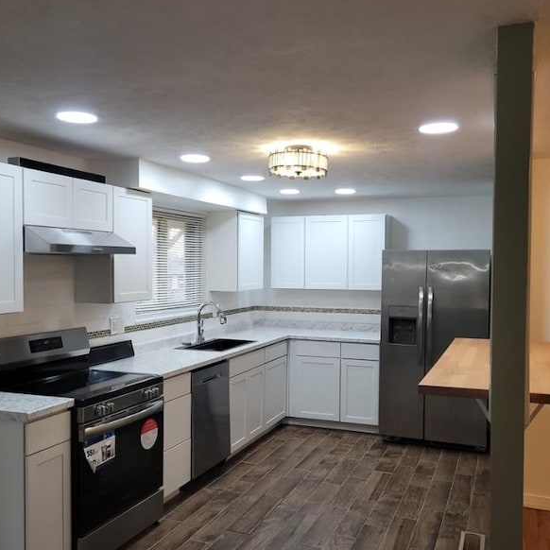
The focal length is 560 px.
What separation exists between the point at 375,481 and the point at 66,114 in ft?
10.6

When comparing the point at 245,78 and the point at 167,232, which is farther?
the point at 167,232

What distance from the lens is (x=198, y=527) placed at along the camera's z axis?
3.36m

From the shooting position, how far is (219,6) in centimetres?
158

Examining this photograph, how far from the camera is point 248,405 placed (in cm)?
472

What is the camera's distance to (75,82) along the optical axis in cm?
224

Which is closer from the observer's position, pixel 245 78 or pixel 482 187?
pixel 245 78

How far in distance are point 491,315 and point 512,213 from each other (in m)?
0.33

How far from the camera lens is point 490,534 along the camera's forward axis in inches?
72.4

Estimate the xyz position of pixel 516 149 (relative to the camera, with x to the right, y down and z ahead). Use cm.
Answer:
(75, -39, 177)

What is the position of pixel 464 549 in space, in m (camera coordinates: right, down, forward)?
(1.05, 1.53, 3.14)

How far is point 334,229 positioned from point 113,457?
346cm

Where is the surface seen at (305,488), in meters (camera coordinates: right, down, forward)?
(0.22, 1.52, 4.02)

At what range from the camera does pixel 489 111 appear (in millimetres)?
2621

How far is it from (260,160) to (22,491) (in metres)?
2.41

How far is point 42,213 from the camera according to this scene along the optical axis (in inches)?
121

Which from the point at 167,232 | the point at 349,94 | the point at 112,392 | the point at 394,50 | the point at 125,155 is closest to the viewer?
the point at 394,50

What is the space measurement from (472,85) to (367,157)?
4.77ft

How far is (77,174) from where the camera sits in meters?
3.40

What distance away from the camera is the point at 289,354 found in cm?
557

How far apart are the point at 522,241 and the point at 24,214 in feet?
7.89

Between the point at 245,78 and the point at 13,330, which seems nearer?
the point at 245,78

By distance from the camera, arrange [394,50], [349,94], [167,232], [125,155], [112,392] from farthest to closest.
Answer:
[167,232], [125,155], [112,392], [349,94], [394,50]
